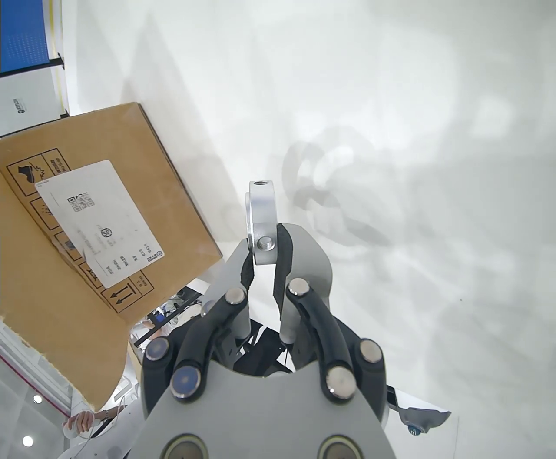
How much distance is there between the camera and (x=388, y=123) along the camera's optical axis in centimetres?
10.1

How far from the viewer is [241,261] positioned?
10.8cm

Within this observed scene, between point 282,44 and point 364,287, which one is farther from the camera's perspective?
point 364,287

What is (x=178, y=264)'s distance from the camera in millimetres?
283

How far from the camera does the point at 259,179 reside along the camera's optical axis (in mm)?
188

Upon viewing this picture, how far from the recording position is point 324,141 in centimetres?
12.8

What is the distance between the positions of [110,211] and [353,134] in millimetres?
260

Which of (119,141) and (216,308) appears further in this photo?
(119,141)

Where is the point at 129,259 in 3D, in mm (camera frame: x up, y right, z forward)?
(-40, -174, 246)

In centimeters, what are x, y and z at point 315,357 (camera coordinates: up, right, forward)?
(-4.3, 1.3, 6.8)

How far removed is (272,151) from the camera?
0.160m

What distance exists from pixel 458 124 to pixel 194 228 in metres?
0.289

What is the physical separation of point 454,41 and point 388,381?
274 mm

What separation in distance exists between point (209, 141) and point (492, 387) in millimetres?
303

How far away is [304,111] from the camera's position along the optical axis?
12.7cm

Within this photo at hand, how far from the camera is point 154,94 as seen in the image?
22.9cm

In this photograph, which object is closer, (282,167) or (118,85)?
(282,167)
